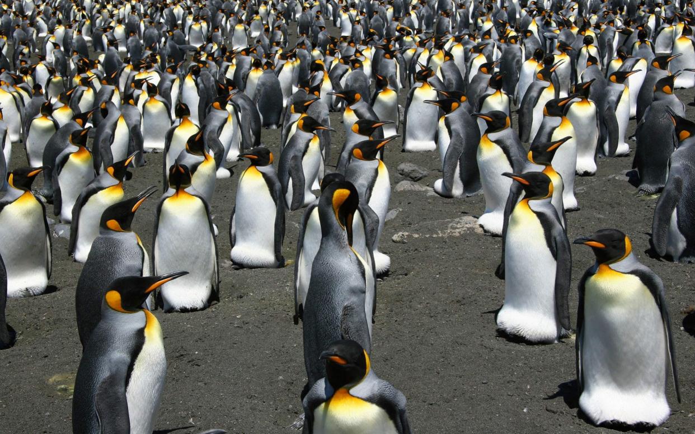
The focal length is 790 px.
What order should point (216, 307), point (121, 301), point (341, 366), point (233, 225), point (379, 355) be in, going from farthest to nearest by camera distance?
point (233, 225), point (216, 307), point (379, 355), point (121, 301), point (341, 366)

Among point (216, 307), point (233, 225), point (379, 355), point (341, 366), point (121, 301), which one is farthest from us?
point (233, 225)

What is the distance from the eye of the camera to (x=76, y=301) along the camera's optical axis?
4.80 metres

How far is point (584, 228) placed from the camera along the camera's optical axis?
694 cm

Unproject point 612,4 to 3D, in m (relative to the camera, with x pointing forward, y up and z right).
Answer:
(24.77, 6.68, 8.31)

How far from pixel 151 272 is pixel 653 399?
12.7 ft

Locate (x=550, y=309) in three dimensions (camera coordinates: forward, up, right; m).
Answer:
(4.89, -0.57, 1.26)

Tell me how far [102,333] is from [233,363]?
46.3 inches

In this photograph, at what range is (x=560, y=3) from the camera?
1008 inches

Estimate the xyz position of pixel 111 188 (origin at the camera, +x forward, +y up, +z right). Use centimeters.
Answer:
(687, 25, -205)

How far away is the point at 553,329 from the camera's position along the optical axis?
488cm

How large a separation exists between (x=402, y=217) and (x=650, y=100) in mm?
4490

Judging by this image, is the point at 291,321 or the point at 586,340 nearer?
the point at 586,340

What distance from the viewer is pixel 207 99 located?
13.2 m

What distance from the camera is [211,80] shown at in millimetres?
14086

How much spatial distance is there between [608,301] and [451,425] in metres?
1.00

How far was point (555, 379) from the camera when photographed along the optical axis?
14.4 feet

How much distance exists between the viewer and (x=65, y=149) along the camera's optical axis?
8766 millimetres

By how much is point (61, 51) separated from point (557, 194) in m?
17.0

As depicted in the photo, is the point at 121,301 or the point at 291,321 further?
the point at 291,321

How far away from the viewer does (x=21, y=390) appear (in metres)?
4.61

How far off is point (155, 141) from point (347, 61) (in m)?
4.94

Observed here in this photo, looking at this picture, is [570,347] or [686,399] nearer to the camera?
[686,399]
